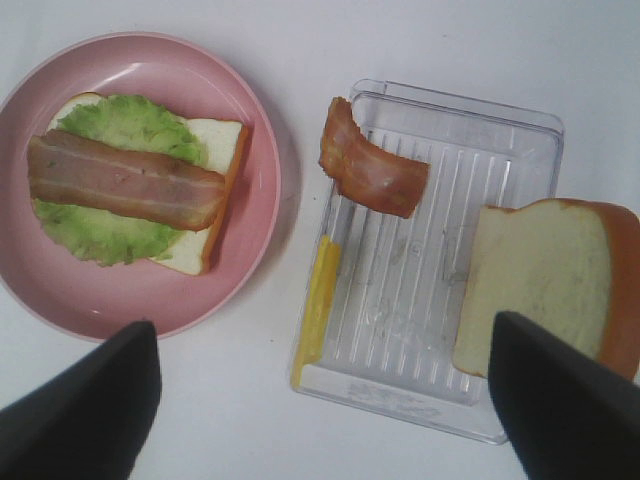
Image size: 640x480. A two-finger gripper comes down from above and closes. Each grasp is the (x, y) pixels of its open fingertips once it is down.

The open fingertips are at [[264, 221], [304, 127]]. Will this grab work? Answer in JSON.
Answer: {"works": false, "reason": "slips"}

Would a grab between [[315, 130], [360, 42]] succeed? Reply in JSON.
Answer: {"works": false, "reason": "finger_hits_object"}

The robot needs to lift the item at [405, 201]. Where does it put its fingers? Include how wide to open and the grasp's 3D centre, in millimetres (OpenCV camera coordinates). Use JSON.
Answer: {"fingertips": [[329, 198], [366, 103]], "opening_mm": 63, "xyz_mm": [17, -43, 305]}

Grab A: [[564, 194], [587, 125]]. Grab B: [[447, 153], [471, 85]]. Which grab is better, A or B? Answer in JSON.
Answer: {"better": "B", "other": "misses"}

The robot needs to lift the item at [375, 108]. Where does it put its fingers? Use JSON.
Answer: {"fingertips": [[449, 146], [462, 88]]}

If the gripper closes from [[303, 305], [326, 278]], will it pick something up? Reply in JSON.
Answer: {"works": false, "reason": "too_narrow"}

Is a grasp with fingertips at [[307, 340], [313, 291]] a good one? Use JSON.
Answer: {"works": false, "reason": "too_narrow"}

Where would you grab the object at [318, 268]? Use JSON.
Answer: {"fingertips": [[288, 308], [333, 316]]}

